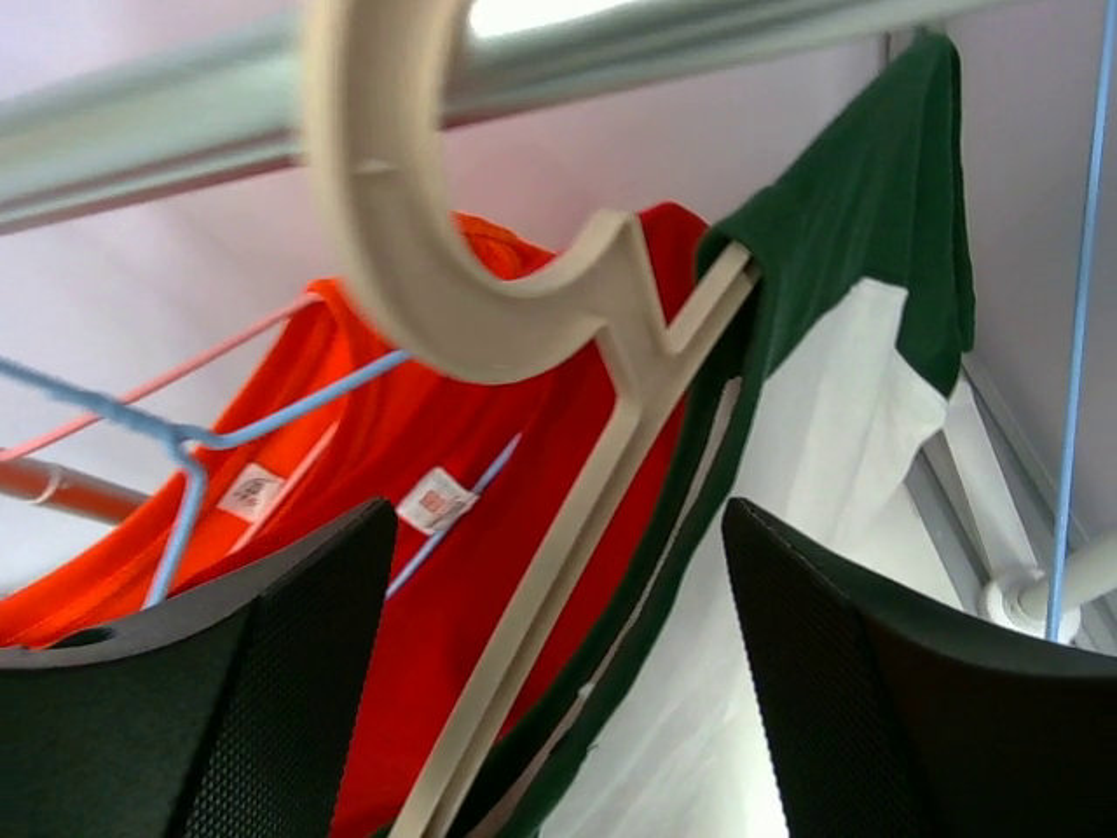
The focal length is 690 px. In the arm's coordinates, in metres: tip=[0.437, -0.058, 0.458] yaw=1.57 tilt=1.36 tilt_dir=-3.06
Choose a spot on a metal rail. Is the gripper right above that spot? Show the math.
Metal rail: pixel (697, 42)
Where the gripper would land: (573, 510)
Gap right in the image ≈ 0.049 m
Gap up in the image ≈ 0.022 m
Image right, in the arm's axes = (cos(yaw), sin(yaw)) = (cos(1.57), sin(1.57)) = (0.001, 1.000)
Image up, in the arm's axes = (-sin(yaw), cos(yaw)) = (-1.000, 0.001)
Move = gap right × image right + gap up × image up = 0.049 × (0.001, 1.000) + 0.022 × (-1.000, 0.001) = (-0.022, 0.049) m
Goal = tip + move = (0.437, -0.058) + (-0.022, 0.049) = (0.415, -0.009) m
Distance to move = √((-0.022)² + 0.049²) = 0.054 m
Lined up (within 0.02 m)? 0.054 ≥ 0.02, so no
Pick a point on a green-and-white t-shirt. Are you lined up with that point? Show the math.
Green-and-white t-shirt: pixel (873, 210)
Where the gripper would land: (573, 510)
Gap right in the image ≈ 0.087 m
Gap up in the image ≈ 0.122 m
Image right, in the arm's axes = (cos(yaw), sin(yaw)) = (cos(1.57), sin(1.57)) = (0.001, 1.000)
Image up, in the arm's axes = (-sin(yaw), cos(yaw)) = (-1.000, 0.001)
Move = gap right × image right + gap up × image up = 0.087 × (0.001, 1.000) + 0.122 × (-1.000, 0.001) = (-0.122, 0.087) m
Goal = tip + move = (0.437, -0.058) + (-0.122, 0.087) = (0.315, 0.029) m
Distance to move = √((-0.122)² + 0.087²) = 0.150 m
Lined up (within 0.02 m)? 0.150 ≥ 0.02, so no
